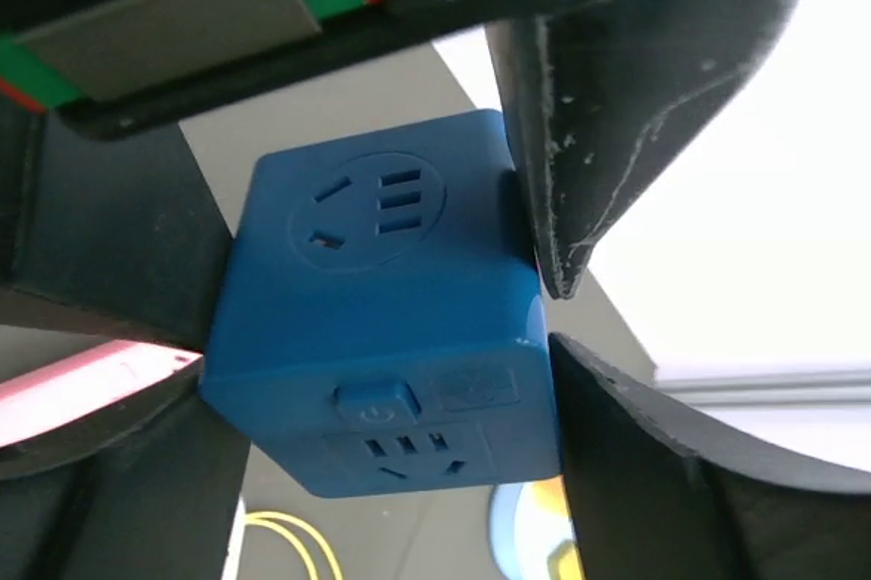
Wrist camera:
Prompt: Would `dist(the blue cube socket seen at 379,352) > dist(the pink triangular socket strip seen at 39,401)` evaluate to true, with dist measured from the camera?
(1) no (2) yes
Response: (1)

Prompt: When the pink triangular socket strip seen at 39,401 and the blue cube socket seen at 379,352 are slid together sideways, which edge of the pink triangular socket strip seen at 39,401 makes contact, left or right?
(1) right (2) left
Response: (1)

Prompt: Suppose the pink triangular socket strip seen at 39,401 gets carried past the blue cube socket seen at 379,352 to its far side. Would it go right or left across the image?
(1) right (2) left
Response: (1)

